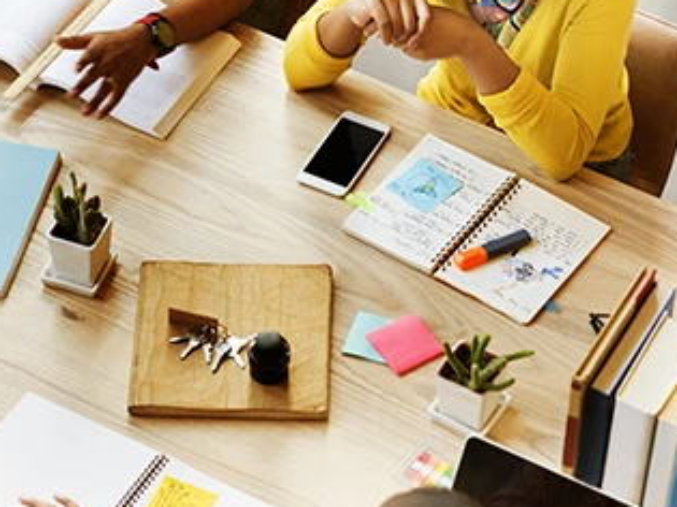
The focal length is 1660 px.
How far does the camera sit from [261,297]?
218cm

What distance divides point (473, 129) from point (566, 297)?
34 cm

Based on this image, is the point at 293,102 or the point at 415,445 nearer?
the point at 415,445

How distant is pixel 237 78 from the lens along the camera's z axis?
8.16ft

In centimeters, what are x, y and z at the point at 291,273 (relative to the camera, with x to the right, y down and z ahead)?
(-6, 3, 220)

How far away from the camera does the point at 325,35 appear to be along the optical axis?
237cm

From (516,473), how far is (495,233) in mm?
600

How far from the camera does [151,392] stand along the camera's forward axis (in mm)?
2071

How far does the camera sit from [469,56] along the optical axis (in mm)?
2331

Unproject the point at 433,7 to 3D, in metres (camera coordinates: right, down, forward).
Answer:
(0.13, -0.35, 2.32)

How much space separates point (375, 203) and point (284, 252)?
151mm

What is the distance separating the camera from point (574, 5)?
239 cm

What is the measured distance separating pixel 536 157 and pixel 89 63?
66 cm

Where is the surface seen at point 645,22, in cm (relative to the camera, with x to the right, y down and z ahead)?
(48, -36, 255)

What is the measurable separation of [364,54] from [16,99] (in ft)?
4.41

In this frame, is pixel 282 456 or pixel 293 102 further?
pixel 293 102

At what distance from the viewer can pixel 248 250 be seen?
7.36 feet

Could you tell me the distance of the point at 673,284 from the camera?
2200 mm

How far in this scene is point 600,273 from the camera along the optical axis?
2223mm

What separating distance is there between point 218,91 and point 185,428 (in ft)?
2.03
